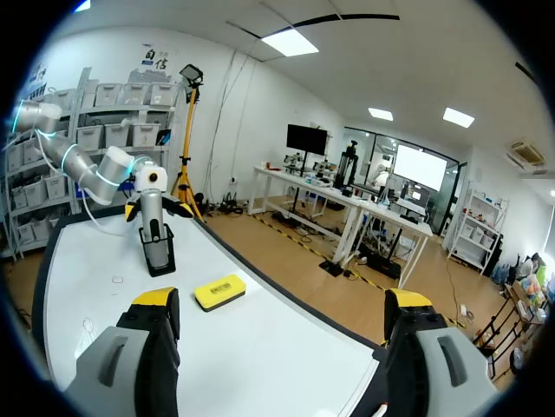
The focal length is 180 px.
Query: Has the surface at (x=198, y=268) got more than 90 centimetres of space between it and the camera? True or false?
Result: False.
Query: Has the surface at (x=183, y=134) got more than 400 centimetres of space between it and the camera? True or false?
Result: False.
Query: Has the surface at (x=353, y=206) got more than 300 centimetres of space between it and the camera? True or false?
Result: False.
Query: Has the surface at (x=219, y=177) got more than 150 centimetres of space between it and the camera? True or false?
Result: True.
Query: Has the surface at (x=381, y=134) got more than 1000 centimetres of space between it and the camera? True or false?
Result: False.
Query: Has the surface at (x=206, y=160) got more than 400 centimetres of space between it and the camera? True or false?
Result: False.
